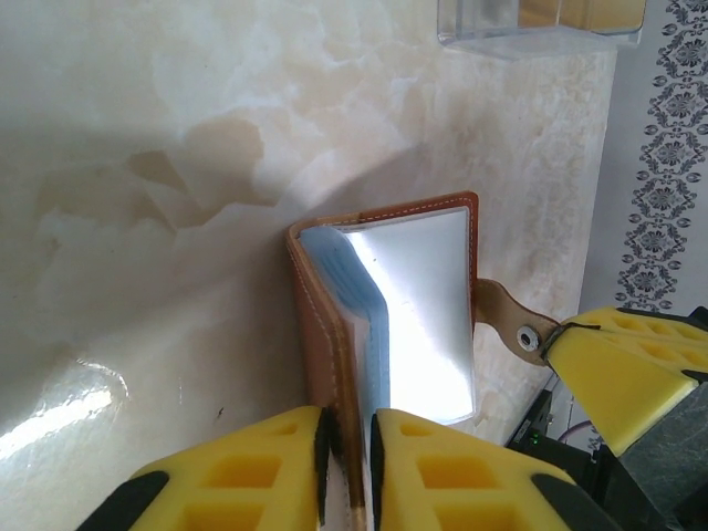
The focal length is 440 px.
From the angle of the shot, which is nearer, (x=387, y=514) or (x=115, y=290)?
(x=387, y=514)

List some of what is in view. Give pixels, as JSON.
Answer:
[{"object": "credit cards", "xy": [586, 11]}]

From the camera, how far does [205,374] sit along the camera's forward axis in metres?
0.126

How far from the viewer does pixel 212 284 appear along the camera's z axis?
12.3cm

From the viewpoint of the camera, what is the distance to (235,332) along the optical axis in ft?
0.434

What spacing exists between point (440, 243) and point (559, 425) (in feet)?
1.935

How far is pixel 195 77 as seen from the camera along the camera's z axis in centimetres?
10.8

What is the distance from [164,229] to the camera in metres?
0.108

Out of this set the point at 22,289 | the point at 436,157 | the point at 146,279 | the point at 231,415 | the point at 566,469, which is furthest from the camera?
the point at 566,469

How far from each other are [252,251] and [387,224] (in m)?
0.048

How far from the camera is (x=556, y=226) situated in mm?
430

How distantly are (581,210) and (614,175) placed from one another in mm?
146

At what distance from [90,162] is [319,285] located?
0.057 m

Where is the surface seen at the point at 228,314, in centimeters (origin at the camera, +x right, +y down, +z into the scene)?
(-3.5, 1.3, 12.9)

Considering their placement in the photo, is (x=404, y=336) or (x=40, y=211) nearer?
(x=40, y=211)

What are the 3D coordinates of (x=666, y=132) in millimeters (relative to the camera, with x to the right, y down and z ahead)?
(413, -177, 555)

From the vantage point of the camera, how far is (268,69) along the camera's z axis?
0.125 meters

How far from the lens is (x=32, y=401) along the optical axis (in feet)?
0.301
